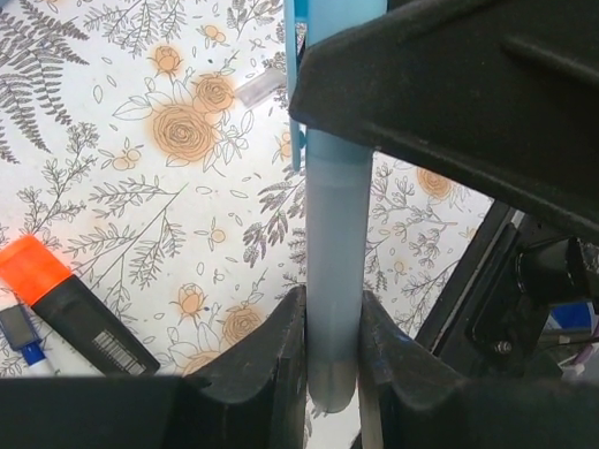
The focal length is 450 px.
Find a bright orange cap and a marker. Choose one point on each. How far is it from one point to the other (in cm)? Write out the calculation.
Bright orange cap: pixel (24, 264), depth ≈ 24.0 cm
Marker: pixel (14, 321), depth ≈ 23.5 cm
Difference in the image plane ≈ 3.0 cm
Depth difference = 24.0 − 23.5 = 0.5 cm
Total distance = √(difference in the image plane² + depth difference²) = √(3.0² + 0.5²) = 3.0 cm
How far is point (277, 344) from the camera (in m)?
0.10
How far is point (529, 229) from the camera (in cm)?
44.4
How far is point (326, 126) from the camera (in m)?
0.08
